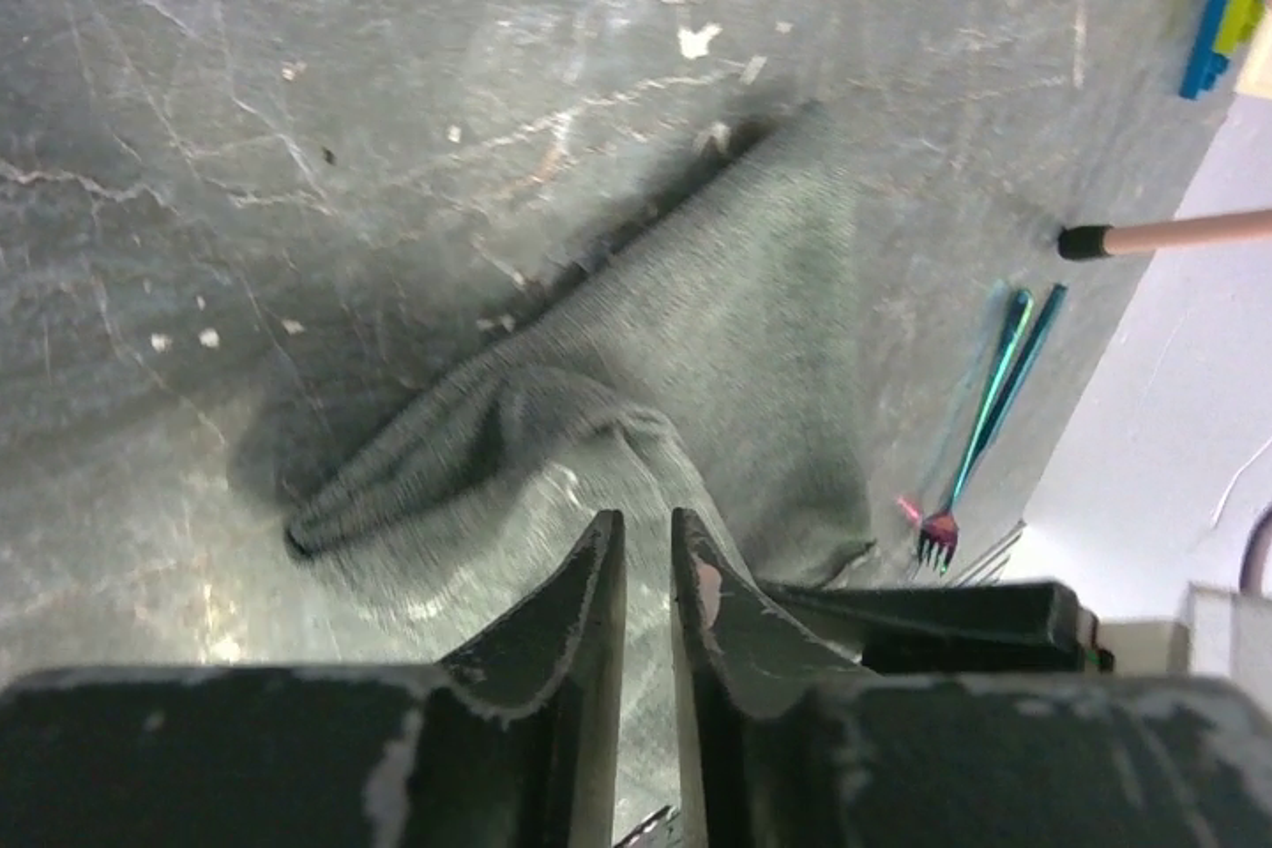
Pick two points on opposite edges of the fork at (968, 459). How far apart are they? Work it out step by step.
Physical size ≈ 18.4 cm
Edge pixels: (923, 565), (1031, 313)
Apparent size = √((1031 - 923)² + (565 - 313)²) = 274 px
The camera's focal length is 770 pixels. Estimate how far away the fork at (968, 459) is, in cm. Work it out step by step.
Distance = focal length × physical size / apparent size = 770 × 18.4 / 274 = 51.7 cm
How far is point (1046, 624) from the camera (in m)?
0.233
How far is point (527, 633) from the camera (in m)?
0.086
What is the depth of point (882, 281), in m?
0.292
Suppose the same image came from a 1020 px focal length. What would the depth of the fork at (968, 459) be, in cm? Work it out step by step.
Distance = focal length × physical size / apparent size = 1020 × 18.4 / 274 = 68.5 cm
